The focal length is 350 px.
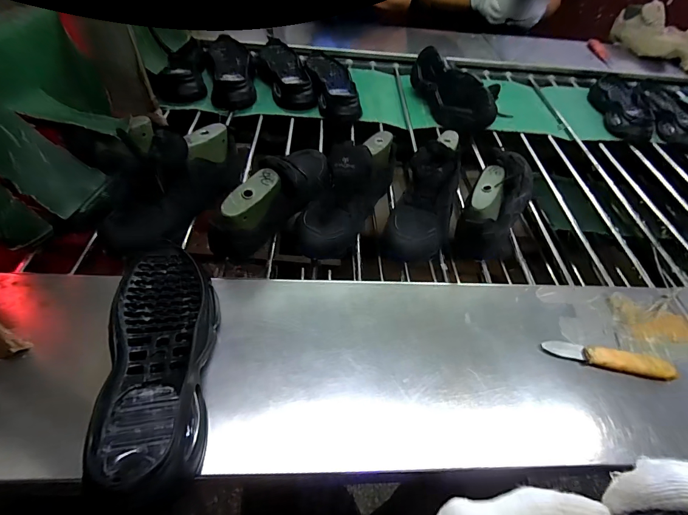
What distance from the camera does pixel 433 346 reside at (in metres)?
0.453

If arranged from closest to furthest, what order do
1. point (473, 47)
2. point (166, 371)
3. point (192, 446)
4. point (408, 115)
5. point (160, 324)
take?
point (192, 446) → point (166, 371) → point (160, 324) → point (408, 115) → point (473, 47)

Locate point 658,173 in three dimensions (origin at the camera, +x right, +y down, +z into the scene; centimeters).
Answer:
(72.8, -19.3, 81.9)

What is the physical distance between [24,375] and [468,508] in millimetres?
519

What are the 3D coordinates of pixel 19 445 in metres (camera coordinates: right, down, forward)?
(-0.394, 0.228, 0.429)

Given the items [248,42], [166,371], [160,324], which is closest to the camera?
[166,371]

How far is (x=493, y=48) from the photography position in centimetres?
116.6

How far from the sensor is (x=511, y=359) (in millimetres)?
447

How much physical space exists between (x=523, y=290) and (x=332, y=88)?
653mm

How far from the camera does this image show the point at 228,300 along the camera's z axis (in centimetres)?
47.4

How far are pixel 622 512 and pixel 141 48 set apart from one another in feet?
3.406

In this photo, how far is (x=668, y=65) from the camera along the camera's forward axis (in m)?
1.143

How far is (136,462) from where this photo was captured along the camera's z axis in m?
0.316

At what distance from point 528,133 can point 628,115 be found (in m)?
0.272

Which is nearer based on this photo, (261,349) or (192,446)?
(192,446)

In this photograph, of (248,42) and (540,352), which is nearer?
(540,352)

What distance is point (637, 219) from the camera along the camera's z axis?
2.281 ft

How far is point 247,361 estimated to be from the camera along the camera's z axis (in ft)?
1.380

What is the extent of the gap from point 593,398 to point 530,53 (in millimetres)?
1171

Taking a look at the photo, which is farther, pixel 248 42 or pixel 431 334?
pixel 248 42

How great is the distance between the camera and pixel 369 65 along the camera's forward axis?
1.032 m

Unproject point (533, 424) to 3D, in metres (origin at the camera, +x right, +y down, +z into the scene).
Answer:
(0.210, 0.185, 0.392)

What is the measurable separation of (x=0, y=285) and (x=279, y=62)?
2.598ft
